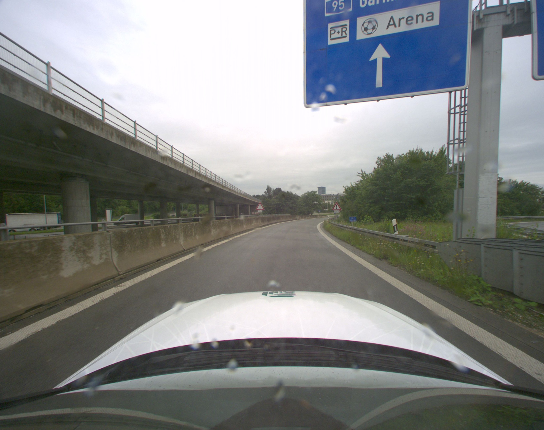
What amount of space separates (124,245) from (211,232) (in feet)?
18.1

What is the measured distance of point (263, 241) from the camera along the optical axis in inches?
412

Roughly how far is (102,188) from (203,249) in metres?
22.9

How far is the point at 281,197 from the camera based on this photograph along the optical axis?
51815 millimetres

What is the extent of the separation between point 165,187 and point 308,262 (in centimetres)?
2117

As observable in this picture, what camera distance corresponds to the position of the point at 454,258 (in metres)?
4.30

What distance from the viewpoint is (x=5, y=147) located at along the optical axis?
841 centimetres

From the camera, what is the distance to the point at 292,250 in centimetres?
821

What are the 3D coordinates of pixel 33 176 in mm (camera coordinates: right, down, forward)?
(-19014, -2856, 15956)

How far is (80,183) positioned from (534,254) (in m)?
18.3

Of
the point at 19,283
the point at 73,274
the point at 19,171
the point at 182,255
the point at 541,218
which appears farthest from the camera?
the point at 541,218

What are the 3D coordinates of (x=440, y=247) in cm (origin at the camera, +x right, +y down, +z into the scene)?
(408, 82, 503)

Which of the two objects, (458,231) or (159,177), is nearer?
(458,231)

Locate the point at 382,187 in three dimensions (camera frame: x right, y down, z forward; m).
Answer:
(11.37, -2.77, 21.71)

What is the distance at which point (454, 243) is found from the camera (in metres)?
4.79

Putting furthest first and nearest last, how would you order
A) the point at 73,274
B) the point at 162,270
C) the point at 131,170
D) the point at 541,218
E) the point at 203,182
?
the point at 541,218 > the point at 203,182 > the point at 131,170 > the point at 162,270 > the point at 73,274

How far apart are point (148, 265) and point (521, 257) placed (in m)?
7.87

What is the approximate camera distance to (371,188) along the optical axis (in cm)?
2106

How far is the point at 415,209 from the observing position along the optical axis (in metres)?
20.1

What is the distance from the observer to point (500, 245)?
383 centimetres

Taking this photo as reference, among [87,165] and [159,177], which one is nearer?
[87,165]

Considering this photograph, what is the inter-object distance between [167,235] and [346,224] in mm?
12293

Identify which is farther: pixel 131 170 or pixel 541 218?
pixel 541 218
